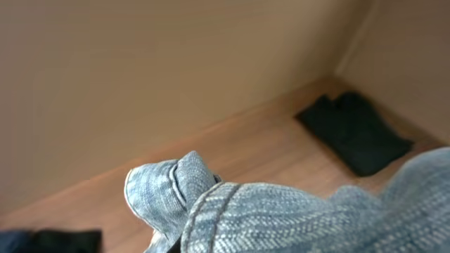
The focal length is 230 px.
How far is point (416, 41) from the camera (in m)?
0.733
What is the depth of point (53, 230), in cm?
58.1
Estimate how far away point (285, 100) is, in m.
0.936
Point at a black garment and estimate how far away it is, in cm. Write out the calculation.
Position in the image: (344, 121)
Opposite edges: (319, 98), (389, 163)
Span in pixels = √((389 - 319)² + (163 - 98)²) = 96 px
True span ≈ 33.8 cm
Distance from the camera = focal length × true span / span in pixels = 230 × 33.8 / 96 = 81.0 cm
